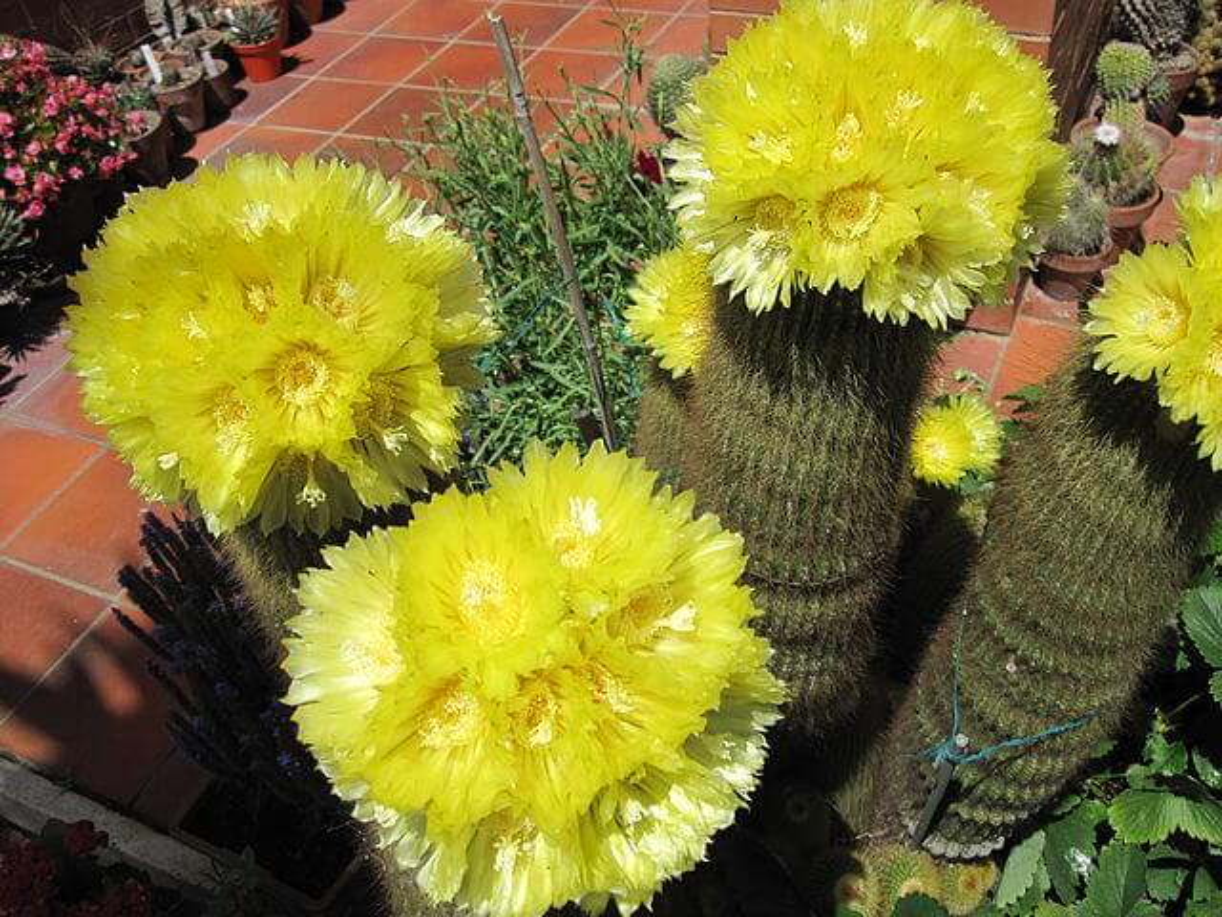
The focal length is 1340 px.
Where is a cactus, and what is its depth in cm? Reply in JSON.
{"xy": [808, 476], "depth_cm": 60.6}
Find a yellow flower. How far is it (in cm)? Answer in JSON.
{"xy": [279, 341], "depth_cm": 47.8}
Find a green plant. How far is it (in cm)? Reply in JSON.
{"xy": [529, 260], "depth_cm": 106.9}
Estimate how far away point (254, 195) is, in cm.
51.4
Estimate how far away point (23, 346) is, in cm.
135.8
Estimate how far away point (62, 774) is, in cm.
95.6
